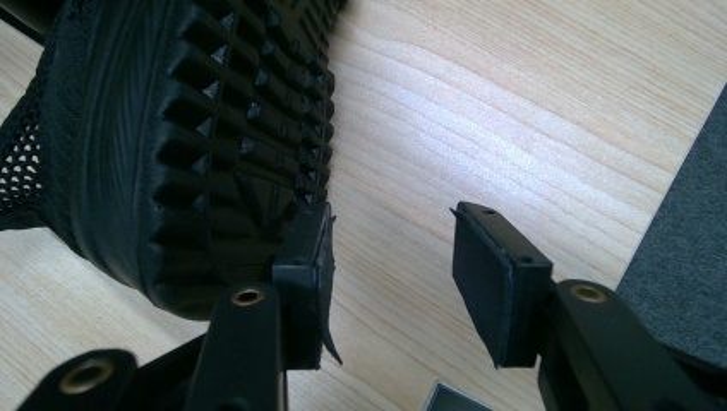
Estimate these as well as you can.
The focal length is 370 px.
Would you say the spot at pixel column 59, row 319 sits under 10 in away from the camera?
yes
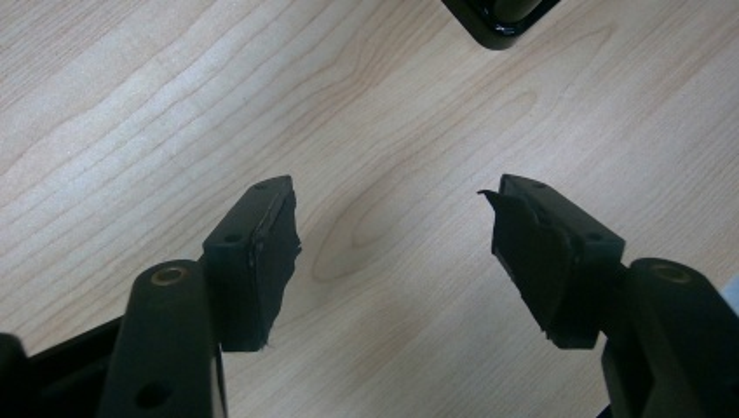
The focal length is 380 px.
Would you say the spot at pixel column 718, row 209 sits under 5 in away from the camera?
no
